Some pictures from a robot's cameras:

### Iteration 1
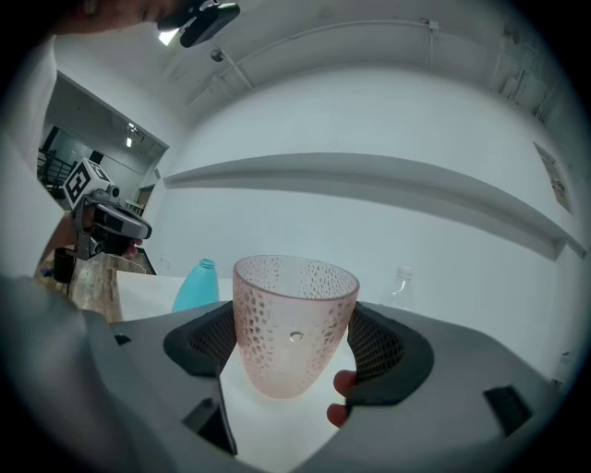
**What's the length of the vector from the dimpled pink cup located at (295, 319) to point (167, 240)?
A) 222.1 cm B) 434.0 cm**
A

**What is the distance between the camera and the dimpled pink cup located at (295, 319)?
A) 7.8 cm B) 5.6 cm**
B


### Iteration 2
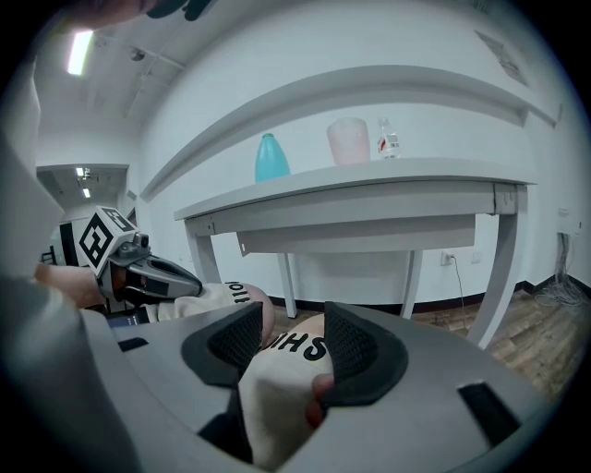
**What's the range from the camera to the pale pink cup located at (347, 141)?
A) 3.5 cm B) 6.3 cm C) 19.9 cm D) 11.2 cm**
C

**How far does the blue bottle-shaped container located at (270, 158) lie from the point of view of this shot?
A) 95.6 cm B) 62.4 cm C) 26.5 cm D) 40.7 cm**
C

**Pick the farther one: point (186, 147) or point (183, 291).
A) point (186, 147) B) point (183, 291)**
A

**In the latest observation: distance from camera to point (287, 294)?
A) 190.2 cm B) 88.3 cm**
B

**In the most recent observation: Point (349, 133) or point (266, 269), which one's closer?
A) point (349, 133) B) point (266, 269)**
A

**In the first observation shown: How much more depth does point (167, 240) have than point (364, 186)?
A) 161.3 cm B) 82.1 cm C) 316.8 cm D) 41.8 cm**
B

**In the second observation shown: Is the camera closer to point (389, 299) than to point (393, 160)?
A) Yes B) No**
B

